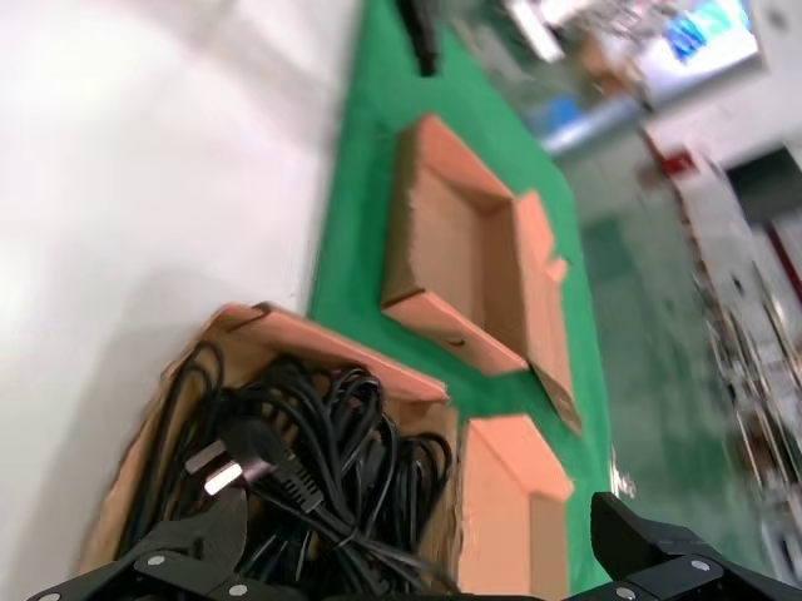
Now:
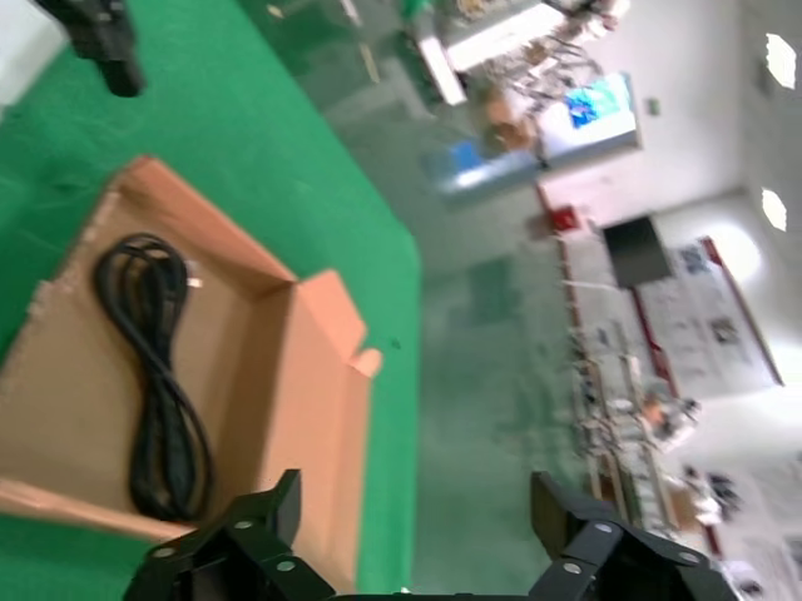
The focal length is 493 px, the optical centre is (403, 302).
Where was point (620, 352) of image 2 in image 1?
[760, 299]
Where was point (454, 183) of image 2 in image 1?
[557, 141]
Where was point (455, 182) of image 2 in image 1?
[558, 139]
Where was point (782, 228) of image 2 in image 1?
out of view
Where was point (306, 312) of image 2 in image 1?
[521, 222]
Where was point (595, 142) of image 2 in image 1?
[709, 74]
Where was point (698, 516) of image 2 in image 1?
out of view
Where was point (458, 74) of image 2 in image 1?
[550, 27]
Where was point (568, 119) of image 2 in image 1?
[673, 55]
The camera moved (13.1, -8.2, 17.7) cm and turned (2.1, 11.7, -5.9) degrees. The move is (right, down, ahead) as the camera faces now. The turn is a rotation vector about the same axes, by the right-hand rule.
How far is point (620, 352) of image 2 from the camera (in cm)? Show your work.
Match in image 1: (760, 299)
Lens distortion: small
With the camera's turn undone = (760, 299) rotated by (-2.1, -11.7, 5.9) degrees = (623, 344)
Parallax in y = 344 - 352 = -8 px, too small to triangulate
Depth by eye ~ 548.5 cm
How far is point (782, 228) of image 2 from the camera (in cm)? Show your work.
Match in image 1: out of view, so can't triangulate
Depth by eye ~ 522.2 cm
